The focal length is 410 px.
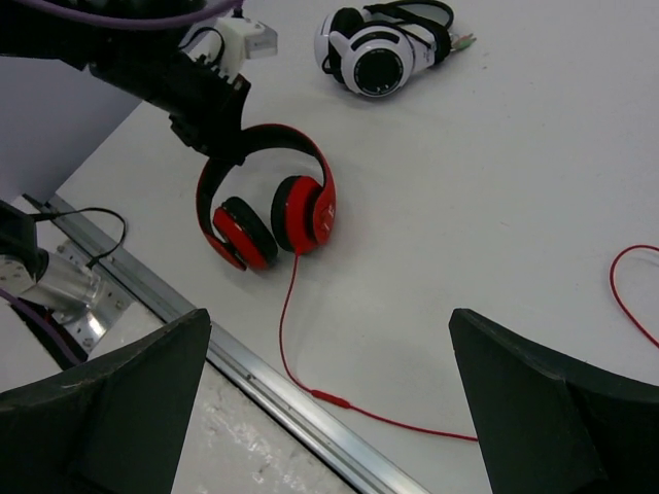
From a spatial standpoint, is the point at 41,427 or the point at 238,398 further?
the point at 238,398

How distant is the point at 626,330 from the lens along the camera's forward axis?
14.28 inches

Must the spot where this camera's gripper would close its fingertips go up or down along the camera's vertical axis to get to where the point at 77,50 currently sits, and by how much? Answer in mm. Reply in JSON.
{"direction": "up", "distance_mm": 186}

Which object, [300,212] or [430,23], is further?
[430,23]

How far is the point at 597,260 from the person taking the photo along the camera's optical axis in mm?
397

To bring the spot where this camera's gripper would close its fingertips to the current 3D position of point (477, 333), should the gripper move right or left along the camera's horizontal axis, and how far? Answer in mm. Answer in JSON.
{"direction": "right", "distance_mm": 46}

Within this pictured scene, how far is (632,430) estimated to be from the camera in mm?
60

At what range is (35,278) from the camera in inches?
18.93

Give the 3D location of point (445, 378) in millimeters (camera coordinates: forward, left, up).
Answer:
(389, -107, -124)

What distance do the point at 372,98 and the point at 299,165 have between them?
5.82 inches

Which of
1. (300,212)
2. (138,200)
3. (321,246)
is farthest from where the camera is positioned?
(138,200)

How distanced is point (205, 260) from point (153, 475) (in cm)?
45.8

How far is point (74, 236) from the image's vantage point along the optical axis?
64.2cm

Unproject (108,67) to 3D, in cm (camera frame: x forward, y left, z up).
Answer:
(34.5, 19.4, 15.7)

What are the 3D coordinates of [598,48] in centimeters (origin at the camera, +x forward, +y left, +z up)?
(51.4, -33.9, 25.9)

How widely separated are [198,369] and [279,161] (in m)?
0.481

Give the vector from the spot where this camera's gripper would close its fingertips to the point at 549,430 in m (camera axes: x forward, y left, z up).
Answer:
(-0.065, -0.047, -0.014)

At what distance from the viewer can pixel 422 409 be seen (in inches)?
15.04

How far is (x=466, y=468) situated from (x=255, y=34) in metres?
0.461

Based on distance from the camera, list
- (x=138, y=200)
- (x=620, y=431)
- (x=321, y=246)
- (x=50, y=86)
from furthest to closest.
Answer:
(x=50, y=86) → (x=138, y=200) → (x=321, y=246) → (x=620, y=431)

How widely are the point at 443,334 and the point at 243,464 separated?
238 millimetres

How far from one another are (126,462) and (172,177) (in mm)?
610

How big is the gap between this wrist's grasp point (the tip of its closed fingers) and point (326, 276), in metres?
0.329

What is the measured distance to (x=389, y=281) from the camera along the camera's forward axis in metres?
0.451

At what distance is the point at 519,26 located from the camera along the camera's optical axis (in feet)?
1.880

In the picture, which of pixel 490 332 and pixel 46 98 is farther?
pixel 46 98

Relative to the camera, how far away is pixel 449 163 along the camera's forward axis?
1.642 feet
